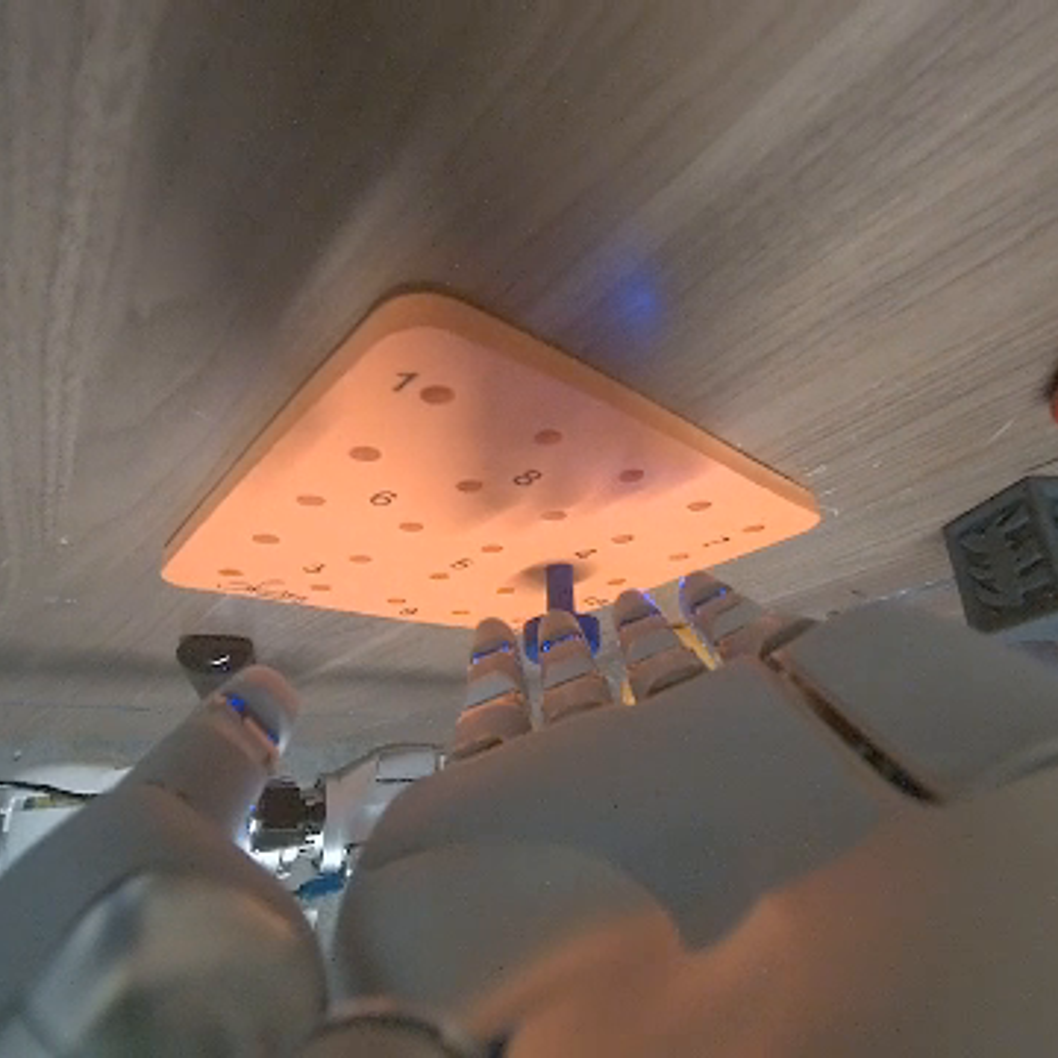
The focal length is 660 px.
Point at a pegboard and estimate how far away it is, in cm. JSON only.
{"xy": [459, 465], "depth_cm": 21.5}
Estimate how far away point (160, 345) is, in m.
0.17
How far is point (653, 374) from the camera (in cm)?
19.3
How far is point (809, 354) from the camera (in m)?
0.19
